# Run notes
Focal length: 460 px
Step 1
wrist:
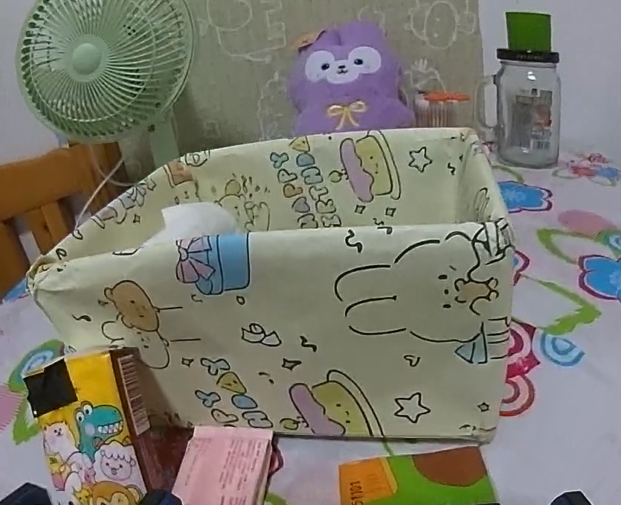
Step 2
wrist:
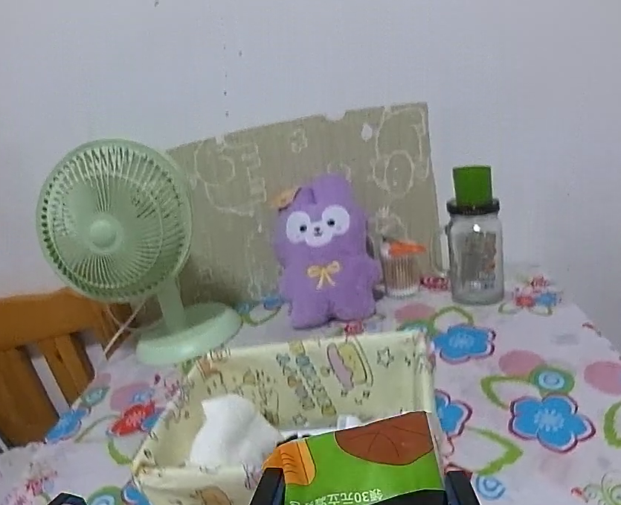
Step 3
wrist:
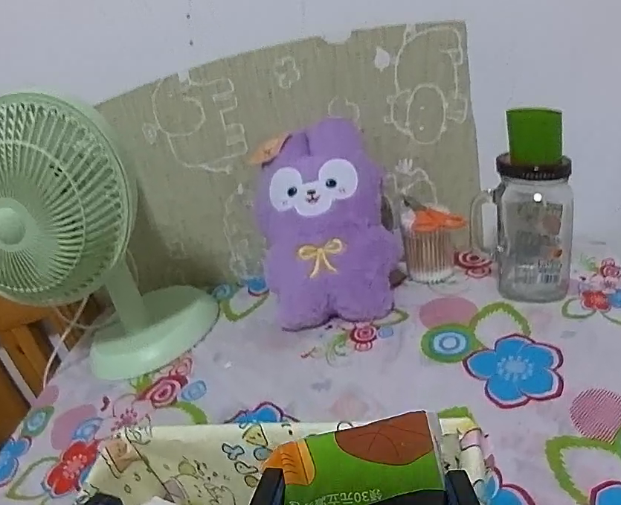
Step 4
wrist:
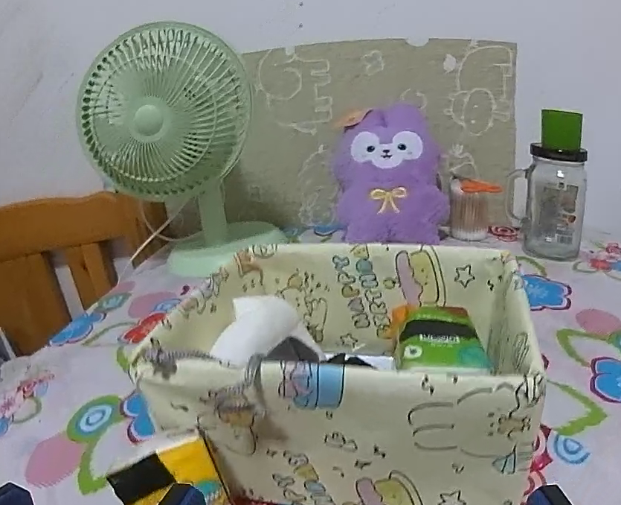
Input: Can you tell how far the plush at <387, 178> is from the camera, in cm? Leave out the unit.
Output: 55.6
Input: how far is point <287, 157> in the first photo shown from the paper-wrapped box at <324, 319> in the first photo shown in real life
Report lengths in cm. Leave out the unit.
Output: 15.7
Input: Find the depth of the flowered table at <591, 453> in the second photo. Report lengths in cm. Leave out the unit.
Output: 29.7
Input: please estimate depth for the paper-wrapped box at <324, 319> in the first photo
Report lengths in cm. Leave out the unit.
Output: 15.2
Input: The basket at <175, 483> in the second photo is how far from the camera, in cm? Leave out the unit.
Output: 24.3
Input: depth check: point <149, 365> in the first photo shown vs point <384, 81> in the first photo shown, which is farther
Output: point <384, 81> in the first photo shown
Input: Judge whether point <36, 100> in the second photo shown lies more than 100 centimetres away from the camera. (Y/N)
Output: N
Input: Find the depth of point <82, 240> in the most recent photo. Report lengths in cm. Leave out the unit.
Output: 78.2
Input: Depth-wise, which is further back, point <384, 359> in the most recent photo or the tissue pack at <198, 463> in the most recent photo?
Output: point <384, 359> in the most recent photo
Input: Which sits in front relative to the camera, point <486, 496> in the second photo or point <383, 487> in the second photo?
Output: point <383, 487> in the second photo
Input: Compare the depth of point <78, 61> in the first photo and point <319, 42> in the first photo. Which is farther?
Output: point <319, 42> in the first photo
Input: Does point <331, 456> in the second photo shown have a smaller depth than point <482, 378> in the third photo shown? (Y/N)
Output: Y
